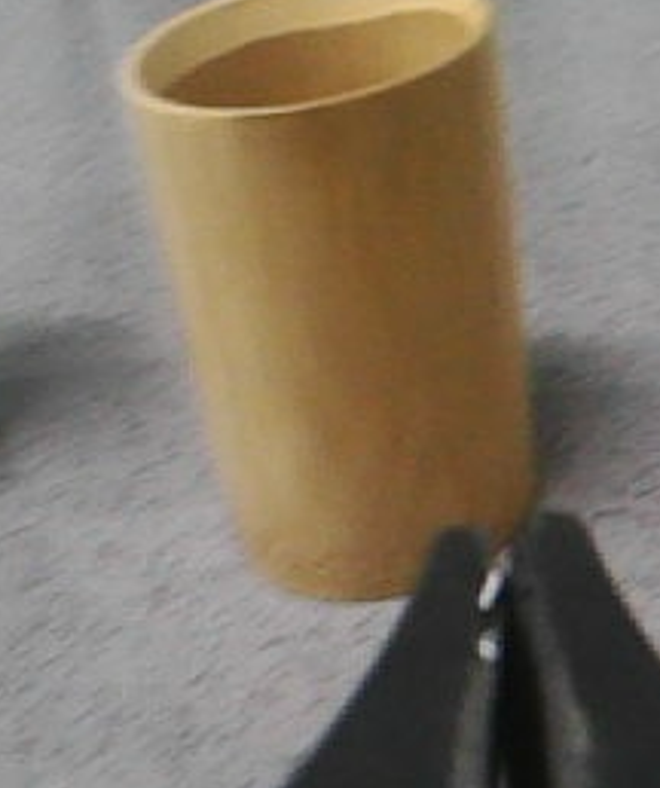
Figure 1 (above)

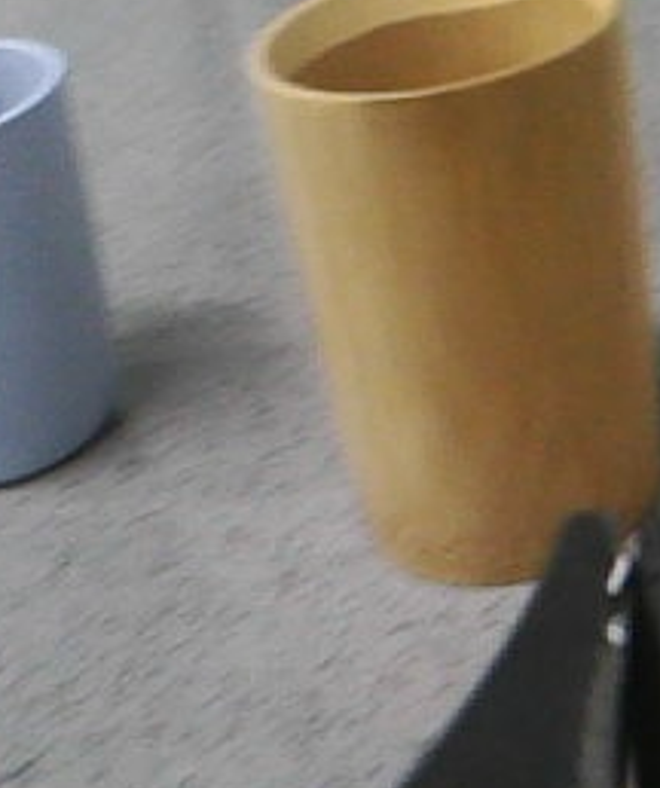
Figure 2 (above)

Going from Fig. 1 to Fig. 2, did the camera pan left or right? left
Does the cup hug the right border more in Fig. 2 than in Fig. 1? yes
